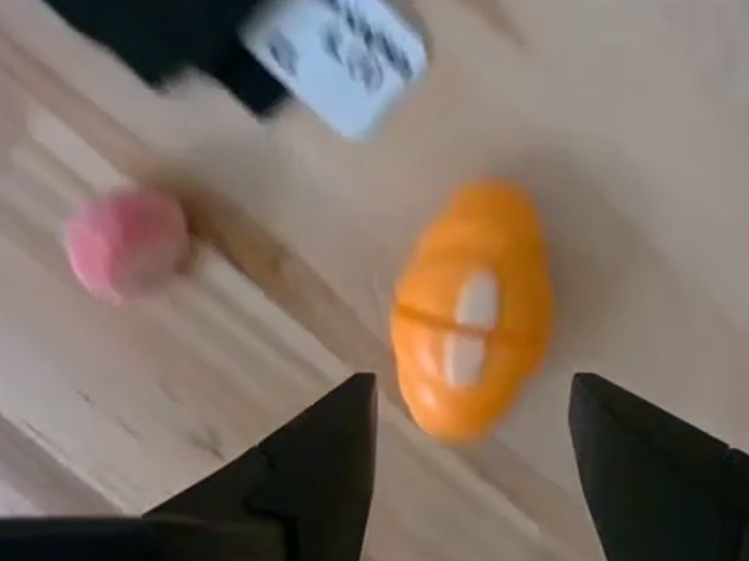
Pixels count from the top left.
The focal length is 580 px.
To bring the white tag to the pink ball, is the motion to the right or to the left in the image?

left

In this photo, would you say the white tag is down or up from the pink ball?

up

